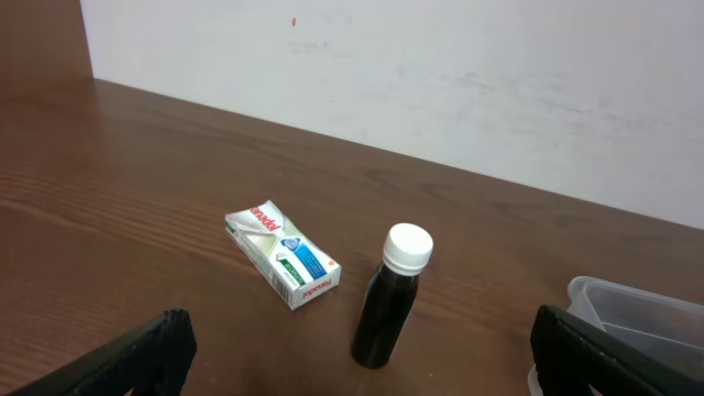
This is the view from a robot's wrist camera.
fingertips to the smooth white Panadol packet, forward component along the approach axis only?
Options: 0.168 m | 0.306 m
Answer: 0.168 m
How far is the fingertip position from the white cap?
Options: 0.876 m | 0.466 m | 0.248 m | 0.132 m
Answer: 0.132 m
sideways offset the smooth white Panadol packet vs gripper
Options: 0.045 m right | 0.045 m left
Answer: 0.045 m left
